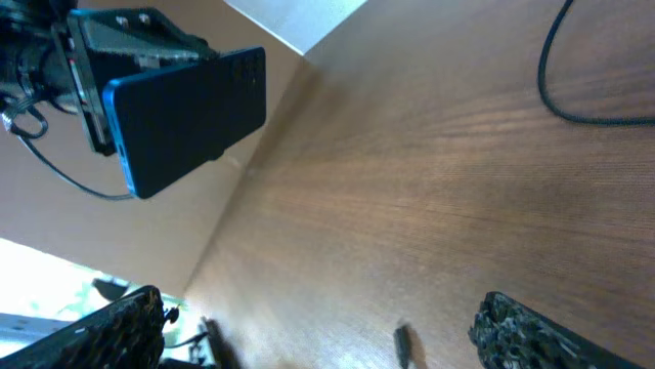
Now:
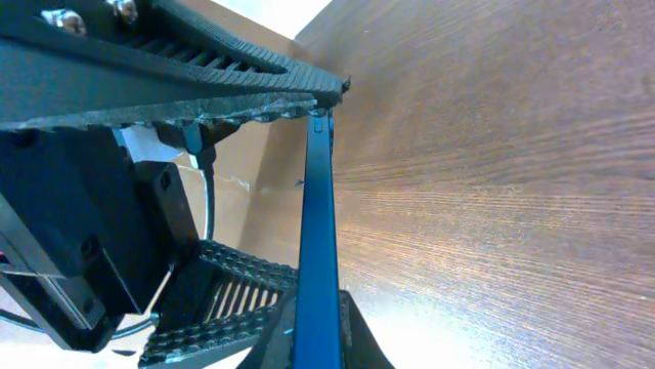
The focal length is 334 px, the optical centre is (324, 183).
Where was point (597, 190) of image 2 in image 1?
[400, 150]
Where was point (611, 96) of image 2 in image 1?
[421, 98]
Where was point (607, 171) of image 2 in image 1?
[406, 140]
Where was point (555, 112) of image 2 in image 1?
[400, 107]
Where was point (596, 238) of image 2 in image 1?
[391, 176]
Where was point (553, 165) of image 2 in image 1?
[389, 138]
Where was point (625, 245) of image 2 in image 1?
[399, 178]
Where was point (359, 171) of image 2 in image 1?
[306, 149]
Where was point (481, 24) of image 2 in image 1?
[391, 51]
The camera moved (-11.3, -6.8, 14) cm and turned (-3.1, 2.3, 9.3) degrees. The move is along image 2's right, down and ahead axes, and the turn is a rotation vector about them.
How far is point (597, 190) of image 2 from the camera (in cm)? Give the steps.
Match in image 1: (400, 150)
Lens distortion: small
Without the rotation = (400, 150) rotated by (3.1, -2.3, -9.3) degrees = (379, 121)
Parallax in x = 379 − 597 = -218 px
Pixels from centre = 379 − 324 = 55 px
Depth = (focal length × move right − pixels from centre × move ahead) / parallax = (334 × (-11.3) − 55 × 14) / (-218) = (-3774.2 − 770) / (-218) = -4544.2 / (-218) = 20.8 cm
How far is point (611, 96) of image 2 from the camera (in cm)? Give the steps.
Match in image 1: (421, 98)
Lens distortion: small
Without the rotation = (421, 98) rotated by (3.1, -2.3, -9.3) degrees = (392, 66)
Parallax in x = 392 − 611 = -219 px
Pixels from centre = 392 − 324 = 68 px
Depth = (focal length × move right − pixels from centre × move ahead) / parallax = (334 × (-11.3) − 68 × 14) / (-219) = (-3774.2 − 952) / (-219) = -4726.2 / (-219) = 21.6 cm
